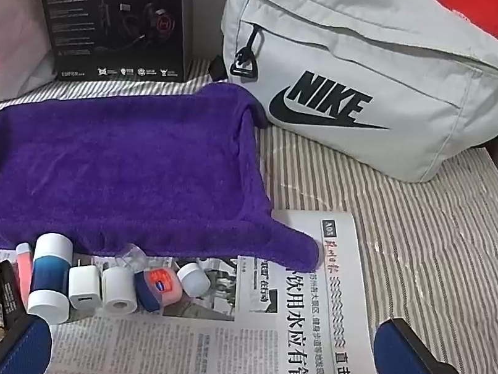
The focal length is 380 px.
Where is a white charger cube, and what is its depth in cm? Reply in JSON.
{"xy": [86, 290], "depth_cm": 29.6}
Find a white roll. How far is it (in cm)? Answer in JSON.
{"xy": [120, 289], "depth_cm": 29.6}
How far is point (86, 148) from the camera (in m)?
0.44
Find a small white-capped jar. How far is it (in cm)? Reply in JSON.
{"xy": [194, 278], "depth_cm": 31.3}
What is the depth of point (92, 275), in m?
0.31
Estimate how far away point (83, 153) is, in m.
0.44
